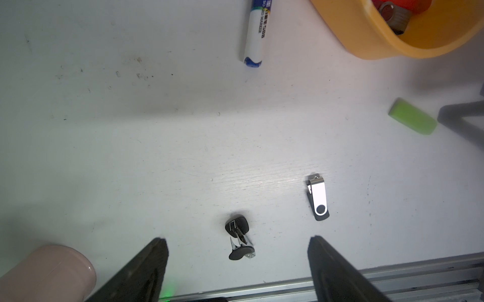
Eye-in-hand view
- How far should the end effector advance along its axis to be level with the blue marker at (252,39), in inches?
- 5.3 inches along the approach axis.
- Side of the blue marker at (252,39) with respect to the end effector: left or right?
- Looks like right.
